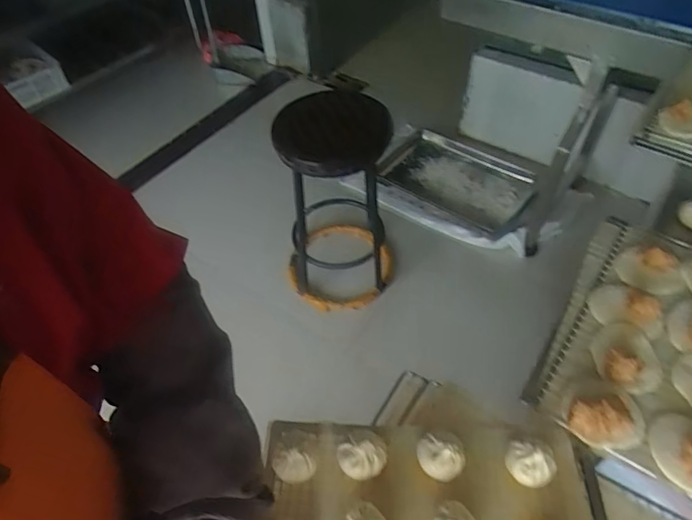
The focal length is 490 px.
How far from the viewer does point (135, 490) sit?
32.7cm

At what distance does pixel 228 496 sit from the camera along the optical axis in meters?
0.33

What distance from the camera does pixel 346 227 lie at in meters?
1.93

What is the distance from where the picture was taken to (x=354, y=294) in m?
1.69

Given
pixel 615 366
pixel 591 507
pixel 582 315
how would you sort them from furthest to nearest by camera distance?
pixel 582 315 → pixel 615 366 → pixel 591 507

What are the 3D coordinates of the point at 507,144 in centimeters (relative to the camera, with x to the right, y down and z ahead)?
(70.7, -50.4, 213.8)

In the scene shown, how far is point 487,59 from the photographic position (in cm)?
193.5

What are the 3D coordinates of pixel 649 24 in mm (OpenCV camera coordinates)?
(725, -560, 1167)

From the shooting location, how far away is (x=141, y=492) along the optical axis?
12.88 inches

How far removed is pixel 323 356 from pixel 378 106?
0.88m

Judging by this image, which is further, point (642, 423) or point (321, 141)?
point (321, 141)

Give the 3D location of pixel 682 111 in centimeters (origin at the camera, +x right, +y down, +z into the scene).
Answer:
(62.6, -27.6, 91.0)

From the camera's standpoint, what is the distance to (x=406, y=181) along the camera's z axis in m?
2.17

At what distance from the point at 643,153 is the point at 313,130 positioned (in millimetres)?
1190

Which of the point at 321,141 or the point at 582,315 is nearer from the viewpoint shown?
the point at 582,315

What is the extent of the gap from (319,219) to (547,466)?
1424 mm

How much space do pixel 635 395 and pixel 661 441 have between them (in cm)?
6.6

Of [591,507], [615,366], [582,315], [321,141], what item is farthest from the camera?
[321,141]

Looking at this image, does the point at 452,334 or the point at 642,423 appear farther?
the point at 452,334

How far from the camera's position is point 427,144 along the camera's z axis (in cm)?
227.6

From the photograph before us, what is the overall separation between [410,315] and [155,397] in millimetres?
1812

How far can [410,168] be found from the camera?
2.17 meters

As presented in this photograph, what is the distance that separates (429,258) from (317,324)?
56.7 centimetres
